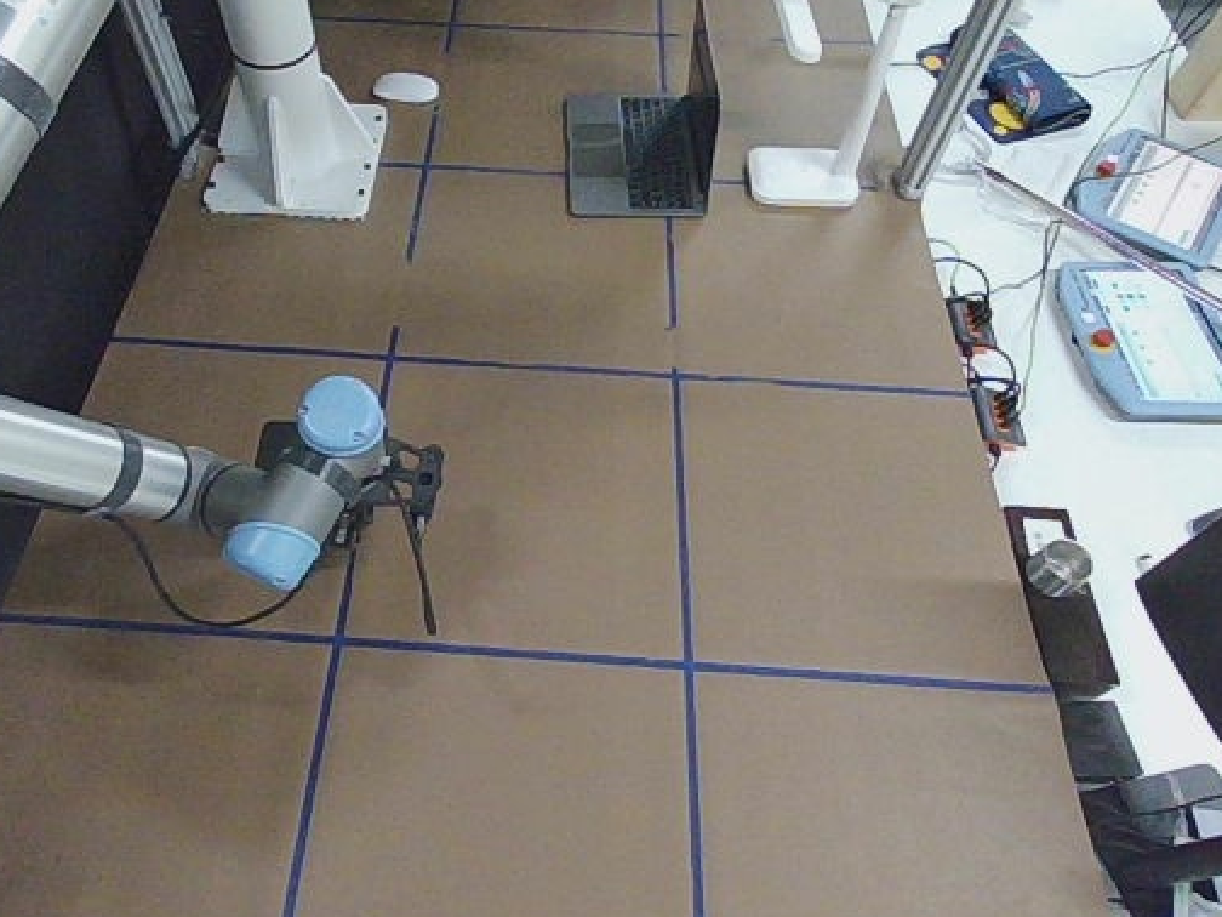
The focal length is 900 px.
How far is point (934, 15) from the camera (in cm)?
191.5
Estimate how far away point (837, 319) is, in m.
1.300
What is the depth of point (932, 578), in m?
1.067
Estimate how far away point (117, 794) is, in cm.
93.2
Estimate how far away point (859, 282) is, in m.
1.341
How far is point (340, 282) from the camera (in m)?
1.338
